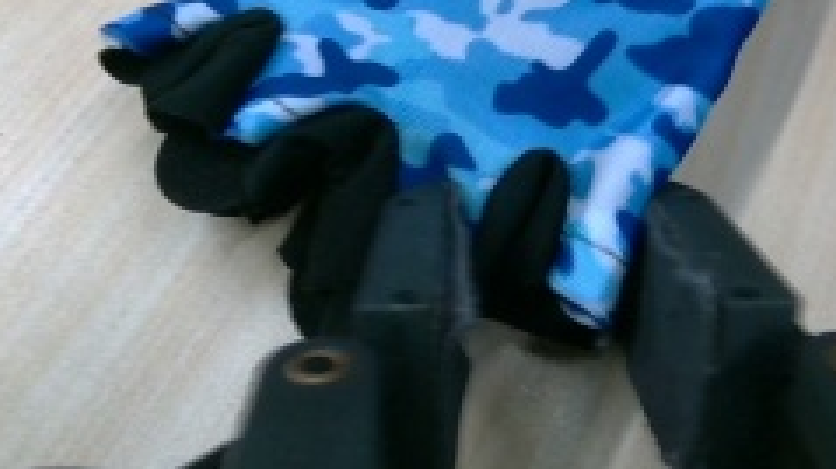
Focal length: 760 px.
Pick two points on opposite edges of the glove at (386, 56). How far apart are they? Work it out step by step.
Physical span ≈ 8.6 cm
Opposite edges: (103, 56), (732, 56)
Span in the image = 732 - 103 = 629 px
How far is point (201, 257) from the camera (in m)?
0.121
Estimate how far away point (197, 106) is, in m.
0.097
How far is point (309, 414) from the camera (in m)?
0.062
